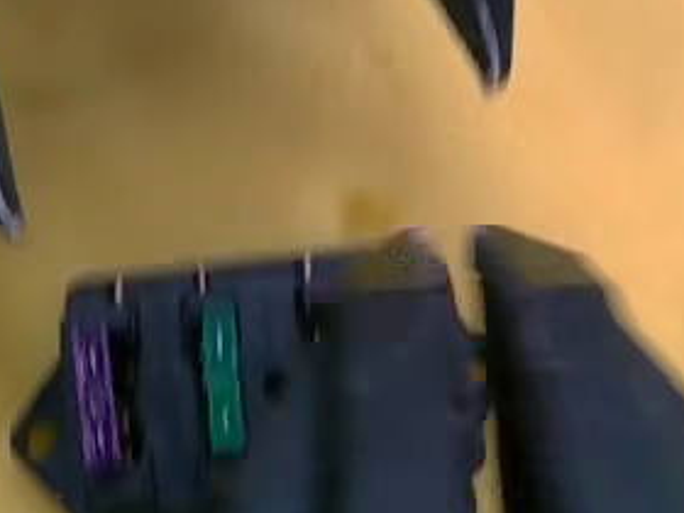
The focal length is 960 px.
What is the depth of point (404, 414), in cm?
6.8
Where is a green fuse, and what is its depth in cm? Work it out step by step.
Position in the image: (218, 321)
Endpoints: (216, 301), (227, 454)
Size in pixels = sqrt((227 - 216)**2 + (454 - 301)**2) = 153 px
Real size ~ 2.3 cm
Depth = focal length * real size / size in pixels = 960 * 2.3 / 153 = 14.4 cm
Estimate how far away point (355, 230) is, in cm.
18.8
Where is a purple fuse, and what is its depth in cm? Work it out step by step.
Position in the image: (89, 343)
Endpoints: (89, 329), (105, 469)
Size in pixels = sqrt((105 - 89)**2 + (469 - 329)**2) = 141 px
Real size ~ 2.1 cm
Depth = focal length * real size / size in pixels = 960 * 2.1 / 141 = 14.3 cm
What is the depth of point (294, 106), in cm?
19.6
